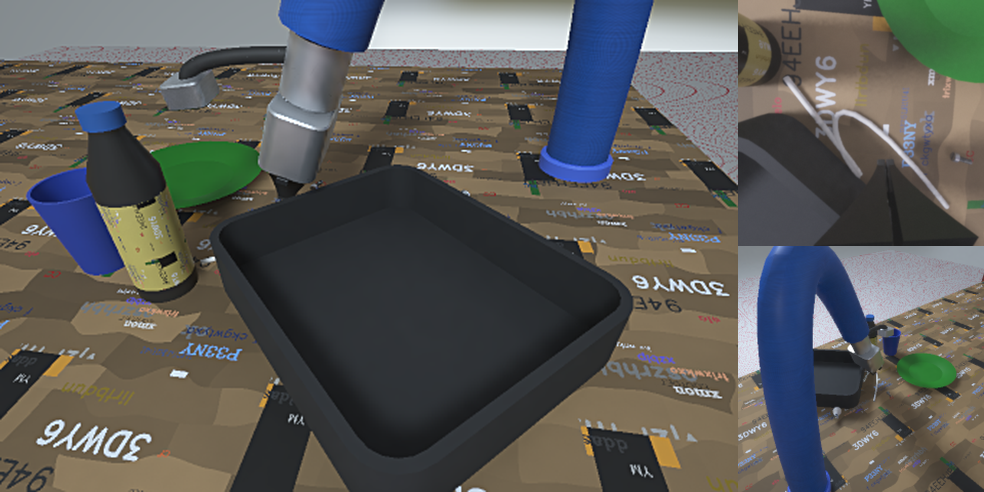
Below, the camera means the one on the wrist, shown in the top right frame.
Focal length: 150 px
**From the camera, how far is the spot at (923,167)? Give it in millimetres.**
About 159 millimetres.

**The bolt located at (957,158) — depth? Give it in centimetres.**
About 14.5 centimetres.

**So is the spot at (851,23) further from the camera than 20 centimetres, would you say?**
No.

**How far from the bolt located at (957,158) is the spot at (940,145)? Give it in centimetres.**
About 1.9 centimetres.

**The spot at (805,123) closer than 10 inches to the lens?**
Yes.

